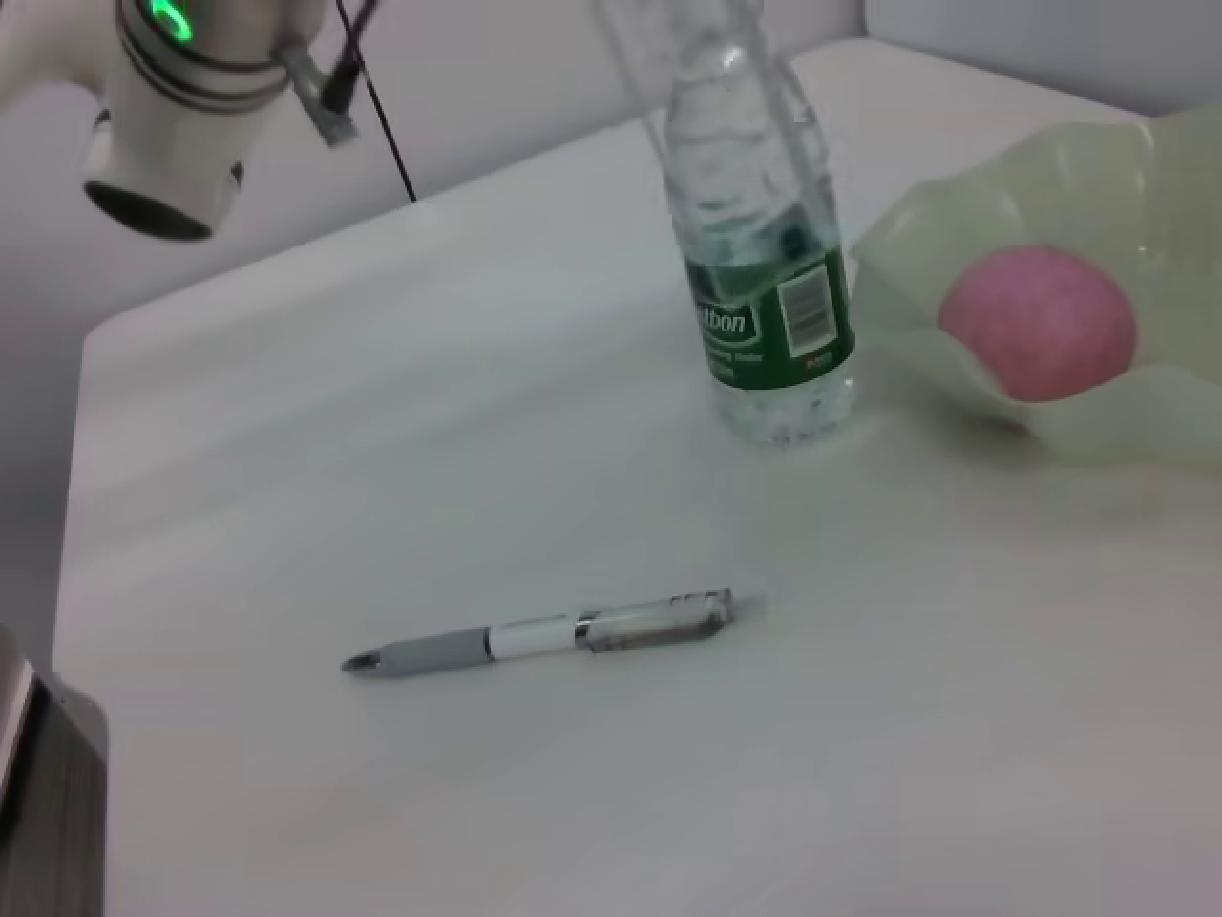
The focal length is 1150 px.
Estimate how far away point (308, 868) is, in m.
0.344
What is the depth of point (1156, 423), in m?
0.363
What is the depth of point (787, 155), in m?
0.405
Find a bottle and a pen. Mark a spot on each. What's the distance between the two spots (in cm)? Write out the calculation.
Bottle: pixel (745, 151), depth ≈ 40.2 cm
Pen: pixel (694, 616), depth ≈ 38.2 cm
Difference in the image plane ≈ 16.0 cm
Depth difference = 40.2 − 38.2 = 2.0 cm
Straight-line distance = √(difference in the image plane² + depth difference²) = √(16.0² + 2.0²) = 16.1 cm
